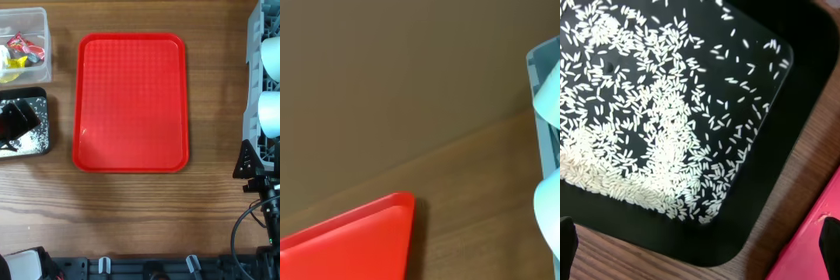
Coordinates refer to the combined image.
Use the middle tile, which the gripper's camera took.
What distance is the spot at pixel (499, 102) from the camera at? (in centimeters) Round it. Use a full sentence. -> The spot at pixel (499, 102) has a depth from the camera of 60 cm.
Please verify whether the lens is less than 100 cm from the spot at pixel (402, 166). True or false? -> True
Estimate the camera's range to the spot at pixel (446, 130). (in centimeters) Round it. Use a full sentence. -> The range from the camera to the spot at pixel (446, 130) is 63 cm.
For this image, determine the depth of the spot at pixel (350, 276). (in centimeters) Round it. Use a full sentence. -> The camera sees the spot at pixel (350, 276) at a depth of 45 cm.
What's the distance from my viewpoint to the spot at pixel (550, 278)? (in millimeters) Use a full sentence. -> The range from the camera to the spot at pixel (550, 278) is 310 mm.
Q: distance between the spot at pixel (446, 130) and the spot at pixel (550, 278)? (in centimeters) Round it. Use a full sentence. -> The actual distance between the spot at pixel (446, 130) and the spot at pixel (550, 278) is close to 35 cm.
